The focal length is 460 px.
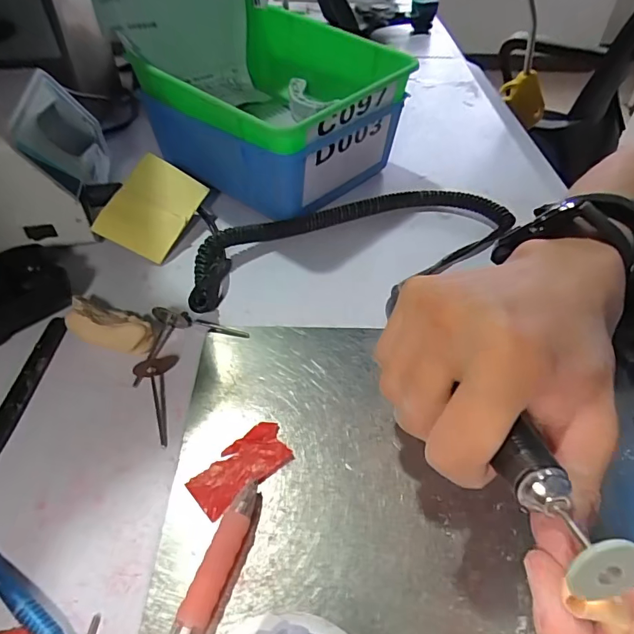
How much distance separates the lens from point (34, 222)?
0.296 m

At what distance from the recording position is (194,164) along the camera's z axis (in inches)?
14.54

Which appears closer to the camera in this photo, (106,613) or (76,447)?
(106,613)

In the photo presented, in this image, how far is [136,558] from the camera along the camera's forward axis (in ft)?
0.614

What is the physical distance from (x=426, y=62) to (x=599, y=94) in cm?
63.8

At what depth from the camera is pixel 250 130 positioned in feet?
0.955

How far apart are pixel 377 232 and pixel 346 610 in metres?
0.272

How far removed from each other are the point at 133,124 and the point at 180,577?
1.348ft

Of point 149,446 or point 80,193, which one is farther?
point 80,193

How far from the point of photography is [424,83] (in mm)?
572

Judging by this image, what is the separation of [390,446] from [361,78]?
315mm

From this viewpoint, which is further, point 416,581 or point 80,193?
point 80,193

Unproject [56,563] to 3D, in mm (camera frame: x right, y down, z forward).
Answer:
(-105, 99, 185)

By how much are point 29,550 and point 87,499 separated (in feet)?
0.087

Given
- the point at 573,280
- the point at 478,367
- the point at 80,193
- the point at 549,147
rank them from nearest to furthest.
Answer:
the point at 478,367 → the point at 573,280 → the point at 80,193 → the point at 549,147

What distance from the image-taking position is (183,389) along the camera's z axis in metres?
0.244

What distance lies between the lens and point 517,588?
180 millimetres

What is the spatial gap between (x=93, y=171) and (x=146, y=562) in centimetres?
28.0

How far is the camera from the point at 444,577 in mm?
183

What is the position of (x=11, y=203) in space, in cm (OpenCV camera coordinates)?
(-19.0, -7.0, 28.6)

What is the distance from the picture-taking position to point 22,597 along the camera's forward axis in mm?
172

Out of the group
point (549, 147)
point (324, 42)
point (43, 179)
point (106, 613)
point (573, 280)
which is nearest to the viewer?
point (106, 613)

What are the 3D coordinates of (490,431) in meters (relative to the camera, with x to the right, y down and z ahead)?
(0.056, 0.037, 0.149)
